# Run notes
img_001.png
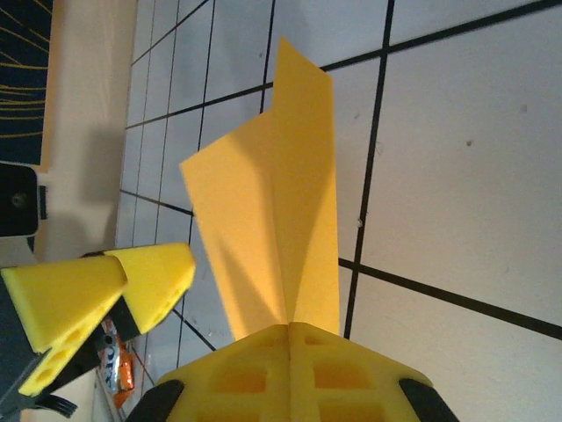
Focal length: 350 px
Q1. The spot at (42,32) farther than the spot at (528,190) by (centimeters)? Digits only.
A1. 43.1

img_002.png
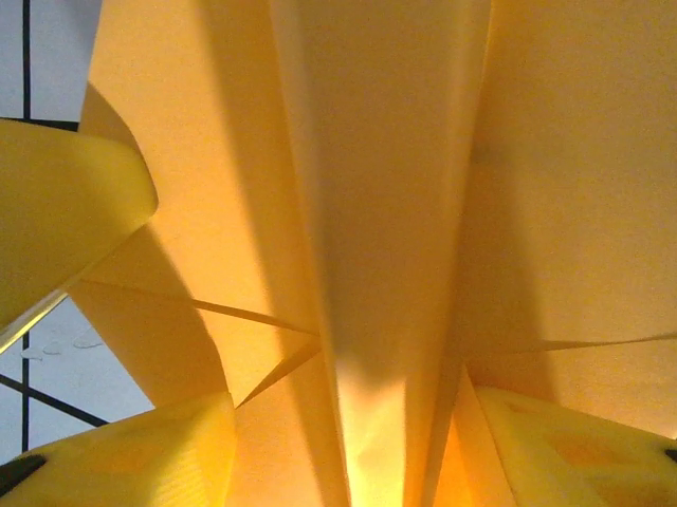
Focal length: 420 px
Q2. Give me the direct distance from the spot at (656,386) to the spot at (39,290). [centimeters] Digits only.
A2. 10.8

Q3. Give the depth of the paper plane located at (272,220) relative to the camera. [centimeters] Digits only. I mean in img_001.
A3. 12.3

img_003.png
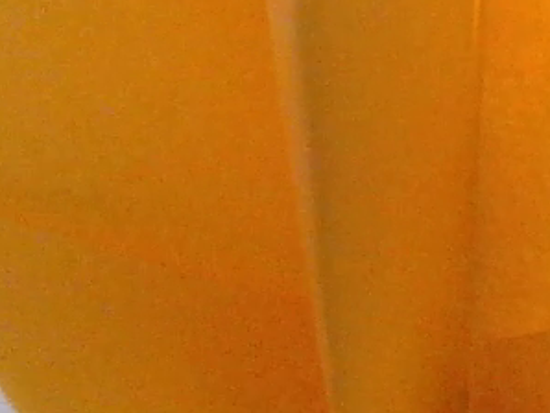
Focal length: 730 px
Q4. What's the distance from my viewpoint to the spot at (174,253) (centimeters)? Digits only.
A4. 10.0

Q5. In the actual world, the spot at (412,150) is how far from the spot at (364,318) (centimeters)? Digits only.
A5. 1.7

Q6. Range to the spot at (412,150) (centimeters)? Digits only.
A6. 7.2

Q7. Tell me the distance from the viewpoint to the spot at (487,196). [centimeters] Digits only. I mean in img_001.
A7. 11.9

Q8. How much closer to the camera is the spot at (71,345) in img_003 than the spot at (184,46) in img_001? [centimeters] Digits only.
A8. 26.2

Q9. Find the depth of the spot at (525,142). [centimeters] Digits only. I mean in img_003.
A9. 8.4

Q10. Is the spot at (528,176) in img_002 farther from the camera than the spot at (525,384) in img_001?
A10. no

